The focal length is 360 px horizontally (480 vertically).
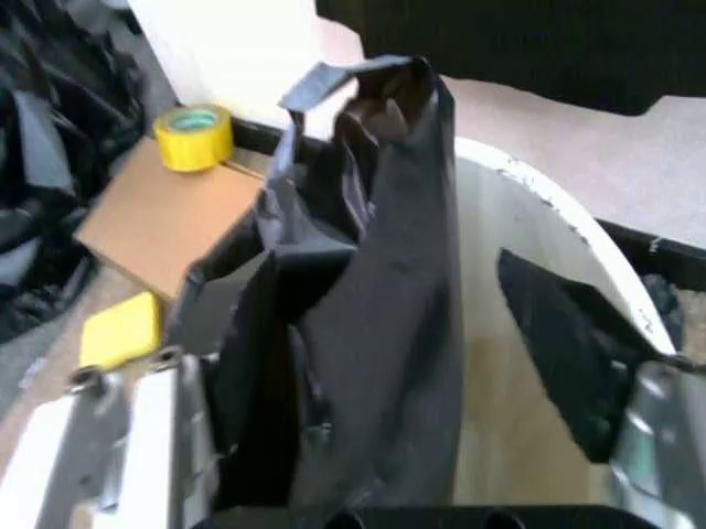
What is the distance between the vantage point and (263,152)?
66.6 centimetres

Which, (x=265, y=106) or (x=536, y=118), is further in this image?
(x=265, y=106)

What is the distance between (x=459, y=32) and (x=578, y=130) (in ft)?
0.548

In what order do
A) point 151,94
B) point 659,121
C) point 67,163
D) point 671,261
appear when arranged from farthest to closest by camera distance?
point 151,94, point 67,163, point 671,261, point 659,121

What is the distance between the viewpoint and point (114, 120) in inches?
27.42

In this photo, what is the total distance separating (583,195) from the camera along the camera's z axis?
41.8 cm

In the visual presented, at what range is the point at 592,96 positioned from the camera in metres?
0.293

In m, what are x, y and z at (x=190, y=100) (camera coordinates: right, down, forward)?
(-0.297, -0.231, 0.673)

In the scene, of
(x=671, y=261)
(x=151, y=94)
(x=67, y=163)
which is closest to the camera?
(x=671, y=261)

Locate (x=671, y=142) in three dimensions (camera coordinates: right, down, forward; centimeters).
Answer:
(30.9, -8.7, 33.7)

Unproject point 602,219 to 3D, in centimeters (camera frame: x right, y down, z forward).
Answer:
(30.7, -4.0, 42.6)

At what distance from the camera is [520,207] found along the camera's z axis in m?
0.214

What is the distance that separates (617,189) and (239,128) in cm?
56.5

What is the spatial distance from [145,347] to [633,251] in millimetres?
640

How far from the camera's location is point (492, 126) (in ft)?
1.364

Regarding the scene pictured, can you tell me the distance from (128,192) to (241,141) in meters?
0.198

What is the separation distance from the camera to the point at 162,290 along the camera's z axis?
1.598ft

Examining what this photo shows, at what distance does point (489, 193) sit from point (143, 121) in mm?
754

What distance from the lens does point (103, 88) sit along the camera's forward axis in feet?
2.304

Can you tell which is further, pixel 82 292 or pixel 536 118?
pixel 82 292

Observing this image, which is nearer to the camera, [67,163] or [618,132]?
[618,132]

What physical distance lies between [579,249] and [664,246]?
1.083ft

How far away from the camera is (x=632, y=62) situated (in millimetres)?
264
